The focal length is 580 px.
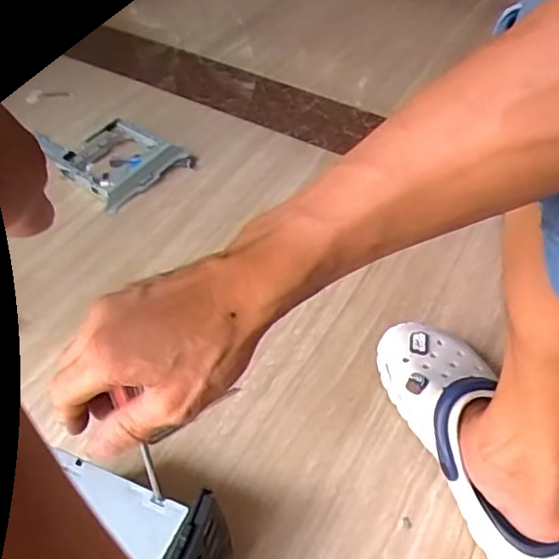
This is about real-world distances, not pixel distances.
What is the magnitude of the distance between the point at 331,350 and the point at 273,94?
56.2 centimetres

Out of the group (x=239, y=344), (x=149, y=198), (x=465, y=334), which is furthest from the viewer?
(x=149, y=198)

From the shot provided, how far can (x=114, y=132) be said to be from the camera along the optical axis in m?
0.94

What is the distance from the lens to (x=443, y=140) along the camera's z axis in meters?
0.26

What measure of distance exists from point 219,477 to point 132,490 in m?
0.14

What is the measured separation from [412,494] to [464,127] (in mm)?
465

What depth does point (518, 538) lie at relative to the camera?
54.0 cm

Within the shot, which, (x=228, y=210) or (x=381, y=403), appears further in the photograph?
(x=228, y=210)

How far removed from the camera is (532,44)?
0.778 ft

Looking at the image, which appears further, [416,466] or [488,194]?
[416,466]

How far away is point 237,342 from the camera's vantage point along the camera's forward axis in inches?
12.01

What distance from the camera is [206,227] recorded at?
0.86 m

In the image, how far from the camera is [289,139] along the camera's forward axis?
3.264 feet

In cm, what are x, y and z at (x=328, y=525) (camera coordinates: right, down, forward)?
(4.9, 24.7, 58.4)

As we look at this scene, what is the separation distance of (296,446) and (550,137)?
48.0 cm

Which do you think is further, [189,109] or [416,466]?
[189,109]

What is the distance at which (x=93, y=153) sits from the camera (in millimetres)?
959

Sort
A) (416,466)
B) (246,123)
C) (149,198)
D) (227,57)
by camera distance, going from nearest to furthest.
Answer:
(416,466)
(149,198)
(246,123)
(227,57)

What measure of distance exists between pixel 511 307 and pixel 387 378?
0.28 meters

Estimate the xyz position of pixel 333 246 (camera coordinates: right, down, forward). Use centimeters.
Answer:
(2.6, -1.6, 27.9)

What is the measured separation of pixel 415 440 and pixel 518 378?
8.30 inches

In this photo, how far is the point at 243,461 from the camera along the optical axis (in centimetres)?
62.5

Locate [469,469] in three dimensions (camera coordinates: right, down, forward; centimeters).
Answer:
(18.0, 18.0, 55.2)
